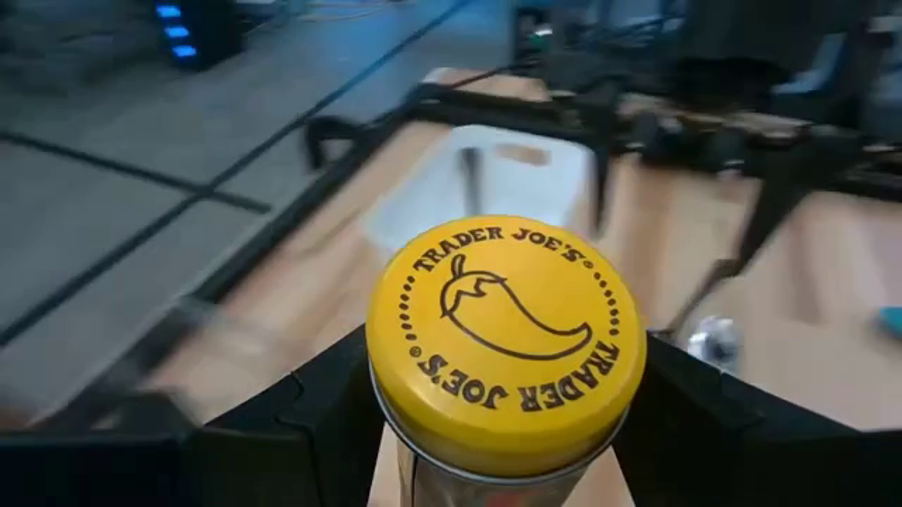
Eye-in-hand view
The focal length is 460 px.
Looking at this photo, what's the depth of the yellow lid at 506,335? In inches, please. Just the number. 2.9
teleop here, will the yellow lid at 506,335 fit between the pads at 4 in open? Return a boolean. true
